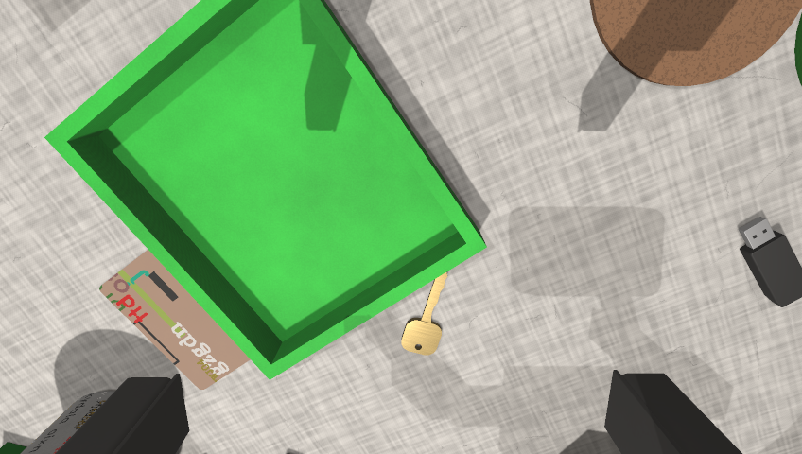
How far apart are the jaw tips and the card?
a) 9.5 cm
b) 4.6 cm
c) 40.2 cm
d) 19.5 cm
d) 19.5 cm
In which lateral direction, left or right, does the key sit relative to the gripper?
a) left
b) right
b) right
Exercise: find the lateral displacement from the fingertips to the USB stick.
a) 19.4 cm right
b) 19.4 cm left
a) 19.4 cm right
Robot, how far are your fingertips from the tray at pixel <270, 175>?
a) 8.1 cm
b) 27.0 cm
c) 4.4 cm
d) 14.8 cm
d) 14.8 cm
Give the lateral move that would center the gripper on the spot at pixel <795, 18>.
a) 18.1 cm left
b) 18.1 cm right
b) 18.1 cm right
